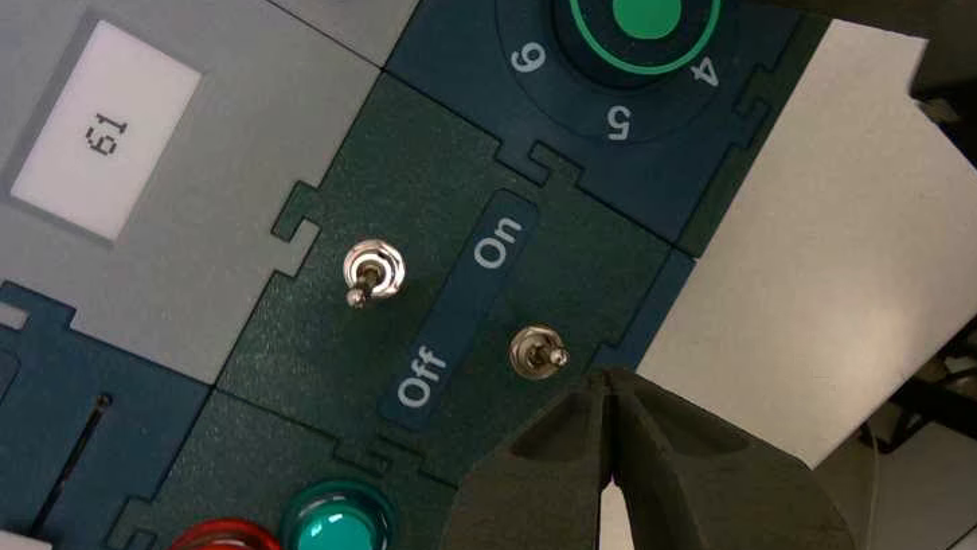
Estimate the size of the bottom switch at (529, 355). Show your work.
Actual span ≈ 1.7 cm
Edges: (510, 365), (561, 340)
Apparent span = sqrt((561 - 510)^2 + (365 - 340)^2) = 57 px
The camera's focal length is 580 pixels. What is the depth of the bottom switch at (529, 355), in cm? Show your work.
Depth = focal length * actual span / apparent span = 580 * 1.7 / 57 = 17.3 cm
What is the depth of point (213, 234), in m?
0.154
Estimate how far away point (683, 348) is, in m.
0.287
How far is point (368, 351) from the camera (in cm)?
16.8
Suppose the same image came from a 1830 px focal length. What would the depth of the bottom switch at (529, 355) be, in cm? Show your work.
Depth = focal length * actual span / apparent span = 1830 * 1.7 / 57 = 54.6 cm
